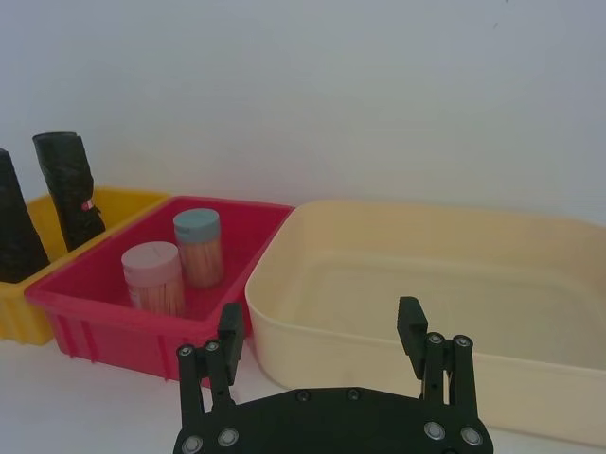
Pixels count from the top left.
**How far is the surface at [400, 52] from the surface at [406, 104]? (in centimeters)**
Around 5.2 centimetres.

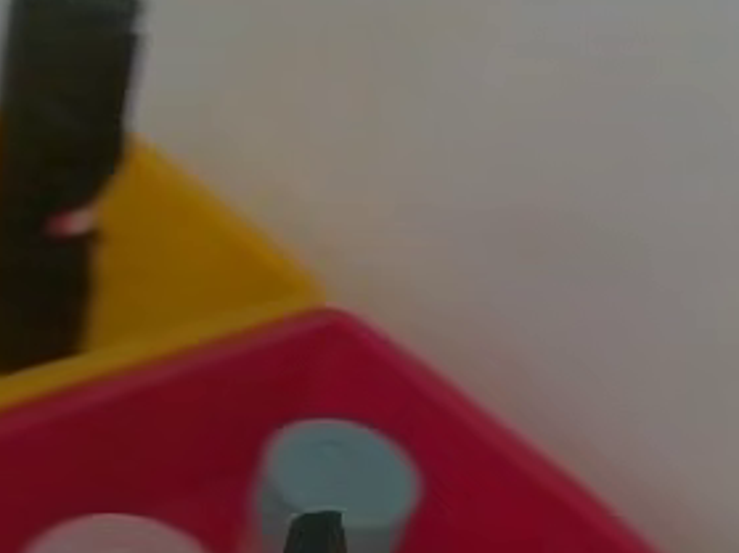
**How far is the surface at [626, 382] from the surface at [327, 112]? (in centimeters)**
Around 19.4 centimetres.

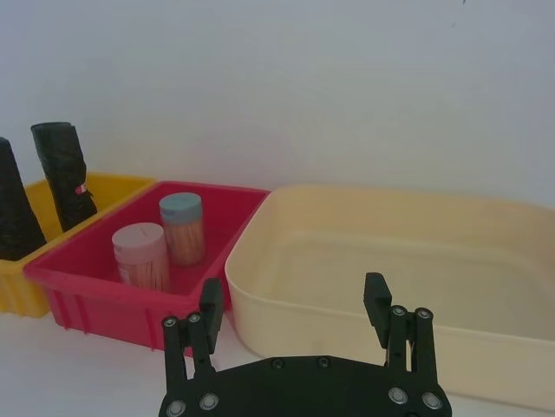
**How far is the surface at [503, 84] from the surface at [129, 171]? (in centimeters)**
Around 50.7 centimetres.

